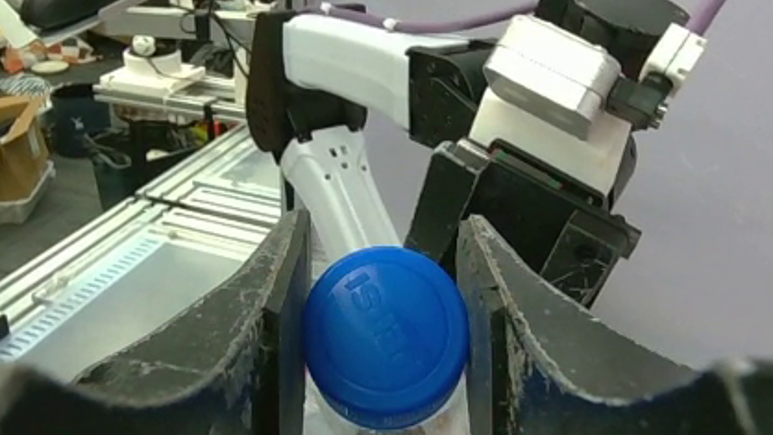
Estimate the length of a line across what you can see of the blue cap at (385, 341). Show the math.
True size ~ 3.1 cm
Opposite edges: (385, 247), (385, 428)
Size in the image = 428 - 247 = 181 px
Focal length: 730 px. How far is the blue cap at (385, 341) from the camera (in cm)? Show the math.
Depth = focal length * true size / size in the image = 730 * 3.1 / 181 = 12.5 cm
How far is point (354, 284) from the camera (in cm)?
12.9
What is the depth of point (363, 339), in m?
0.12
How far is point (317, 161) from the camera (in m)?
0.59
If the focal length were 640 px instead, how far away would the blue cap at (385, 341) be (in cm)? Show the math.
Depth = focal length * true size / size in the image = 640 * 3.1 / 181 = 11.0 cm
